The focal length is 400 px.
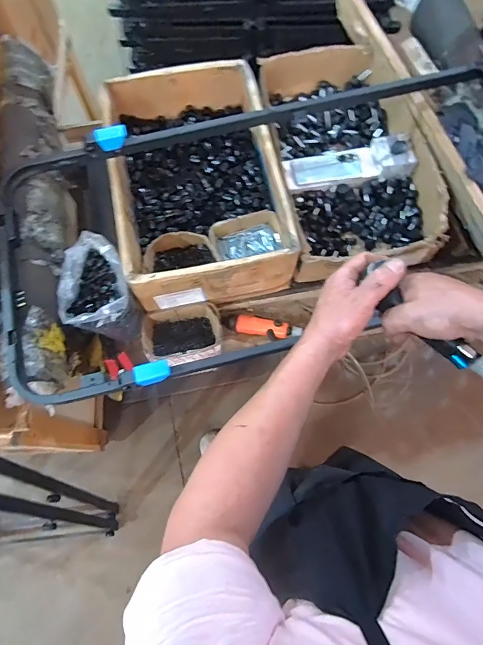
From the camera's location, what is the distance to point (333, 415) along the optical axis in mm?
1532

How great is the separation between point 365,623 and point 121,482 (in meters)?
1.344

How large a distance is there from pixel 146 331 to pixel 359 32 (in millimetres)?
931

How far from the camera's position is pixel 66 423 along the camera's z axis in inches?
46.24

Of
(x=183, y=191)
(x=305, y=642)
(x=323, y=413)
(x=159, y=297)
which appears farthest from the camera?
(x=323, y=413)

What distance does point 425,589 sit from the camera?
0.299m

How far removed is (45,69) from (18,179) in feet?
1.359

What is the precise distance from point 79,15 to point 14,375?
228.2 centimetres

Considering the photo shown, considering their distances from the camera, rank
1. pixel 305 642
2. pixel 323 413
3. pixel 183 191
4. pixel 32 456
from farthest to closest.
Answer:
pixel 323 413 > pixel 32 456 > pixel 183 191 > pixel 305 642

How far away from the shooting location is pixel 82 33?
2181mm

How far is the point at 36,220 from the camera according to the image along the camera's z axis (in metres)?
0.801

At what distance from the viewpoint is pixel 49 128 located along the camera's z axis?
90.1 cm

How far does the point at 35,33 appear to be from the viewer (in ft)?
3.514

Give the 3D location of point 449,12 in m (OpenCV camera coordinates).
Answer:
(0.508, -0.756, 0.976)

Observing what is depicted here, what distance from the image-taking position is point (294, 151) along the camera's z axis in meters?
1.037

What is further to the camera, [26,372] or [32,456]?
[32,456]

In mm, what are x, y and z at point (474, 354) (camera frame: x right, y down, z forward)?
(255, 35, 437)

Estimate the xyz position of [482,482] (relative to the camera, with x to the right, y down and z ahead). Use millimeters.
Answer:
(929, 616, 1542)

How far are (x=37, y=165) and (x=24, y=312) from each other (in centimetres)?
30.7

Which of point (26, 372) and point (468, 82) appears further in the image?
point (468, 82)

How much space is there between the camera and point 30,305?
74.8 centimetres

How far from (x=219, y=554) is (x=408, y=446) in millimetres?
1442

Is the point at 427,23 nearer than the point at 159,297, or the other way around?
the point at 159,297
